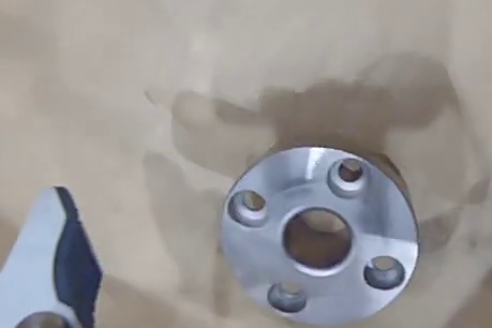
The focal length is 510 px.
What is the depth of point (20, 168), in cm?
17.3
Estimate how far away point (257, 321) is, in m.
0.180
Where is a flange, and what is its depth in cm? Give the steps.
Pixel: (316, 228)
Endpoints: (221, 235), (417, 235)
Apparent size = 417 − 221 = 196 px
Actual size ≈ 5.4 cm
Distance = focal length × actual size ÷ apparent size = 510 × 5.4 ÷ 196 = 14.1 cm
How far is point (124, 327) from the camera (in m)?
0.190
